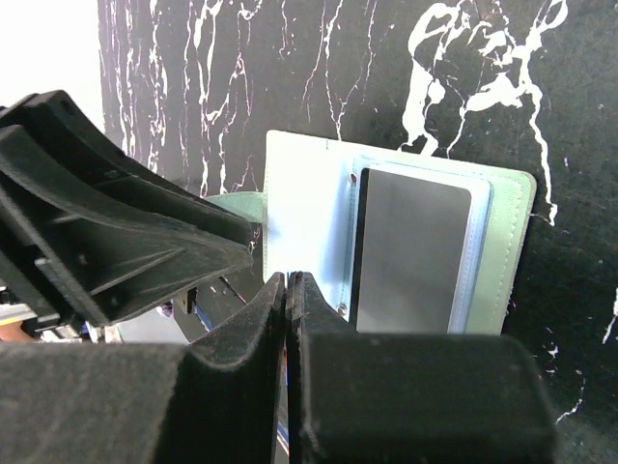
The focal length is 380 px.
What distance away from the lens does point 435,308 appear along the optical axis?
152mm

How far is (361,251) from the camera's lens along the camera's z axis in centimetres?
18.3

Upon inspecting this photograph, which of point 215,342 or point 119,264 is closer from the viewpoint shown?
point 215,342

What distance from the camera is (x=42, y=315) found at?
0.580 feet

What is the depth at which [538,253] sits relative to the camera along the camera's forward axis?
12.6 centimetres

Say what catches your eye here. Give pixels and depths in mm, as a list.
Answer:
- dark grey card [410,251]: 158 mm

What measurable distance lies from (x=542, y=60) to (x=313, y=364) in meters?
0.125

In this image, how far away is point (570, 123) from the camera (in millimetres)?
113

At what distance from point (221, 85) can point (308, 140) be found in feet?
0.372

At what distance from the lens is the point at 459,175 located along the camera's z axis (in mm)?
139

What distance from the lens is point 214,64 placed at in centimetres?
28.1

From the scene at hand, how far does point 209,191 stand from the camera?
0.326m

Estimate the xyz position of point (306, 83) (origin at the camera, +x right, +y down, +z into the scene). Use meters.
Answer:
(-0.002, -0.082, 0.204)

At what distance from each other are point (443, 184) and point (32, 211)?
165 mm

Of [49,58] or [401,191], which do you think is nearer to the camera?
[401,191]

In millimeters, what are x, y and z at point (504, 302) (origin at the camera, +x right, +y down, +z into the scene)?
(68, 23, 132)

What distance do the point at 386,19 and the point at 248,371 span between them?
0.515ft

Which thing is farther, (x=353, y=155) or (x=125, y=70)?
(x=125, y=70)
